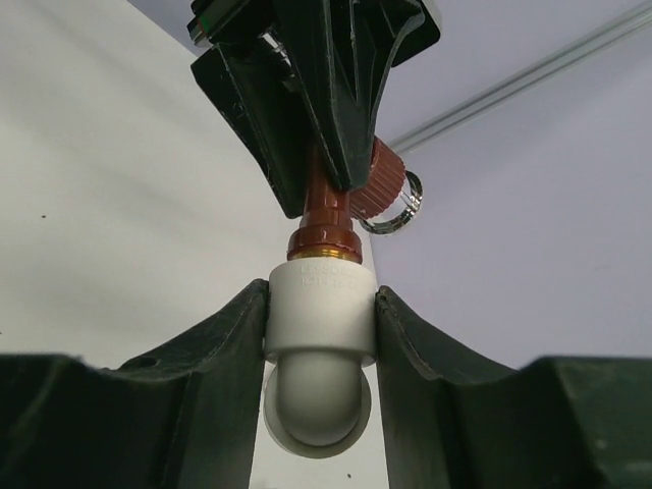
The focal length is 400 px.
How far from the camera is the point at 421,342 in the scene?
9.0 centimetres

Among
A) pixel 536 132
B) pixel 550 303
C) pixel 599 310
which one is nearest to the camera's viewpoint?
pixel 599 310

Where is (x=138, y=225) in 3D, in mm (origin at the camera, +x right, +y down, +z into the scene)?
(-195, -19, 409)

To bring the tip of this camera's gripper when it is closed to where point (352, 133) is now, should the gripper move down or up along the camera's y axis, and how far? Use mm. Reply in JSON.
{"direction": "up", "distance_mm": 60}

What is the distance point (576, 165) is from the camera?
0.657 m

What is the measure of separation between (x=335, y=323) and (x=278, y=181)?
0.231ft

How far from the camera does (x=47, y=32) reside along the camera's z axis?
1.335ft

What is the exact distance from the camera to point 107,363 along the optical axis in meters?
0.335

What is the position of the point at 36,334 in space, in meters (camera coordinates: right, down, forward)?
(-0.222, 0.069, 0.301)

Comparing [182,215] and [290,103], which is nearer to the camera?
[290,103]

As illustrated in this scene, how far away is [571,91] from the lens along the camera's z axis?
702 millimetres

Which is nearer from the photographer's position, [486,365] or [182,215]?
[486,365]

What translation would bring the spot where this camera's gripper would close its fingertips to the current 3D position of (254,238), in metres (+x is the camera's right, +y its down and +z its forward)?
(-0.099, -0.025, 0.404)

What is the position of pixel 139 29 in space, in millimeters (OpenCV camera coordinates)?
(-248, -283, 520)

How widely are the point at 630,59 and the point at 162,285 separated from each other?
79.9cm

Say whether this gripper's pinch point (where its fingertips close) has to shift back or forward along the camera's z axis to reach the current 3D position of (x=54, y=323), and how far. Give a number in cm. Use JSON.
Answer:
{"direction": "forward", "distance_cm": 16.5}

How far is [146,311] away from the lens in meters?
0.381

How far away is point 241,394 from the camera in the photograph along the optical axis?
0.103m

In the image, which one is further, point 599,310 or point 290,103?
point 599,310

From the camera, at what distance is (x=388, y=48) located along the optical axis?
179 millimetres

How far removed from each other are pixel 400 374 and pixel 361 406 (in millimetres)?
38

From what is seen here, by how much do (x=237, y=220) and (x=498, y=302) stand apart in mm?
444

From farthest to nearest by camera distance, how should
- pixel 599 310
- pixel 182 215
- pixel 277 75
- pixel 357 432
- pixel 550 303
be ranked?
pixel 550 303 → pixel 599 310 → pixel 182 215 → pixel 277 75 → pixel 357 432

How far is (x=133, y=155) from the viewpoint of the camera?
17.25 inches

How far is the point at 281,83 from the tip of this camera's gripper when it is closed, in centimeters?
9.3

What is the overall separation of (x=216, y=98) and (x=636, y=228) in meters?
0.645

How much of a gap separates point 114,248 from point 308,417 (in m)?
0.331
